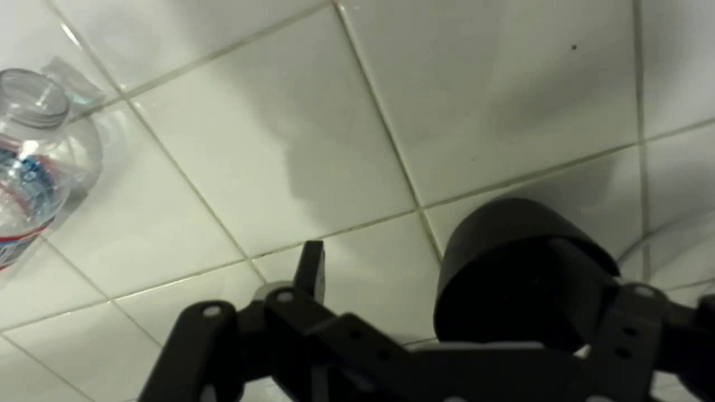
camera range to the point at (640, 329): 9.2 cm
distance from camera to the point at (307, 181): 22.0 cm
camera depth of the point at (9, 365): 34.4 cm
